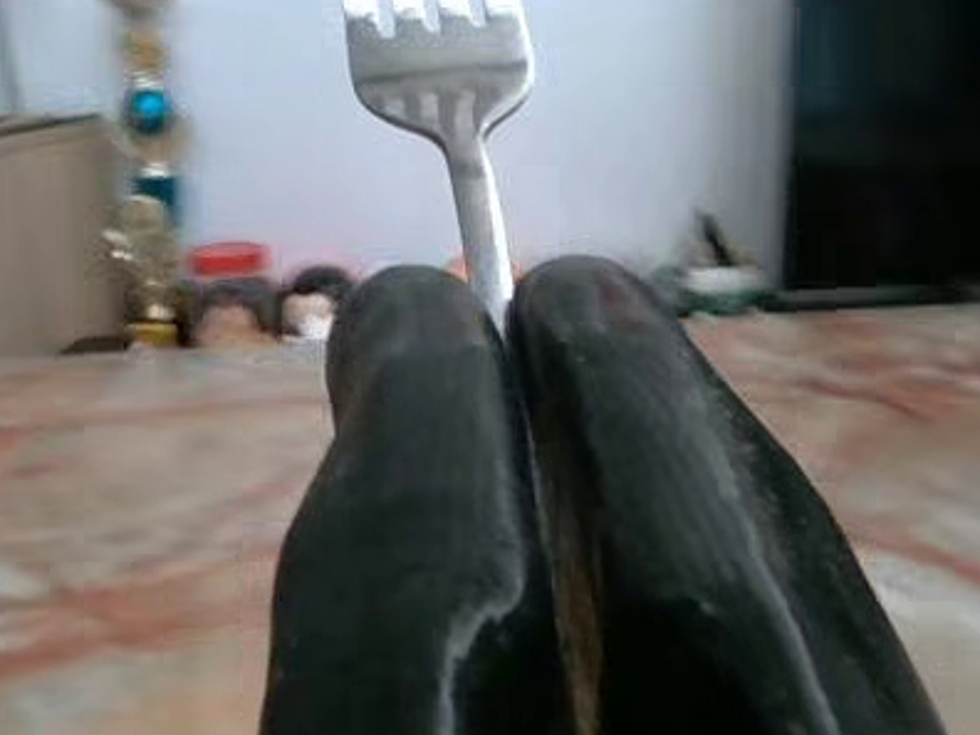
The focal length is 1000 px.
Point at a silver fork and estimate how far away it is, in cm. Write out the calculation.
Pixel: (441, 68)
Edges: (351, 55), (525, 33)
Size in pixels = √((525 − 351)² + (55 − 33)²) = 175 px
Actual size ≈ 2.1 cm
Distance from the camera = focal length × actual size / size in pixels = 1000 × 2.1 / 175 = 12.0 cm
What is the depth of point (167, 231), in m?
1.275
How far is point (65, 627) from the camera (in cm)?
40.7
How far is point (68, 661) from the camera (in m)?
0.381
